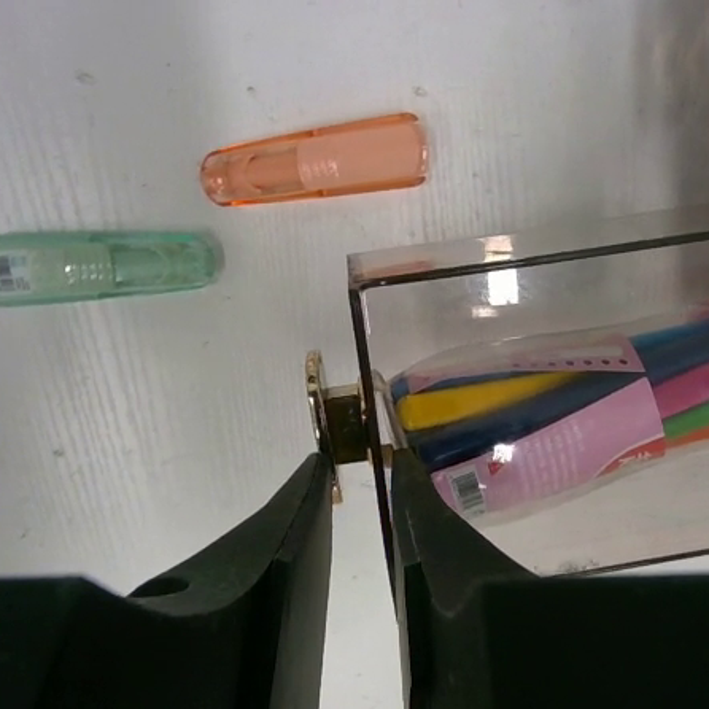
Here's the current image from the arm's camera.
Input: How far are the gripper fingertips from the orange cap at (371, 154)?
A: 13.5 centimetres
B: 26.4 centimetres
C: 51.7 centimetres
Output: A: 13.5 centimetres
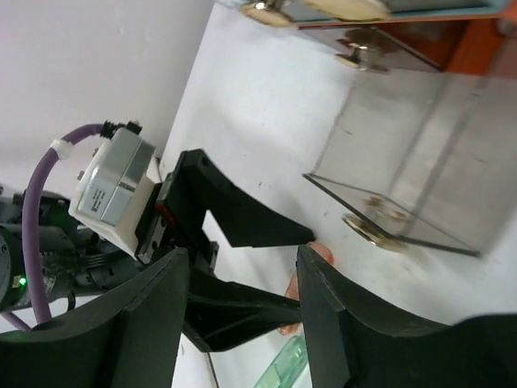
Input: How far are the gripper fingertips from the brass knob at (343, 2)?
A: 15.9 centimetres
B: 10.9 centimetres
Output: B: 10.9 centimetres
